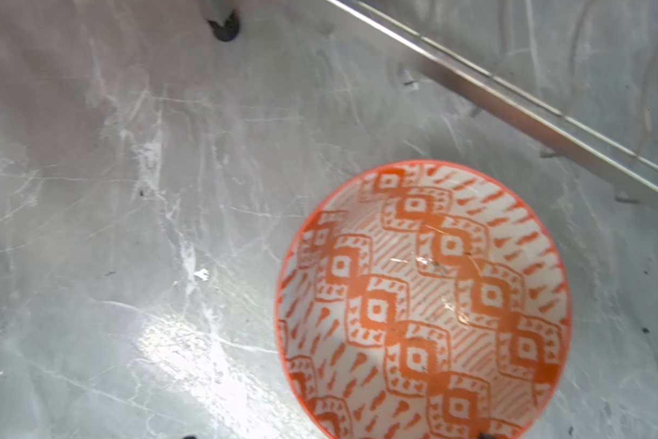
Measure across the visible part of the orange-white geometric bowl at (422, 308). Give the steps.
True size ≈ 12.0 cm
Edges: (291, 385), (554, 246)
Apparent size = √((554 − 291)² + (385 − 246)²) = 297 px
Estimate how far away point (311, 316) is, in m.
0.174
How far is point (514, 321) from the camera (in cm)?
17.1
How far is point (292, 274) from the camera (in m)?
0.155
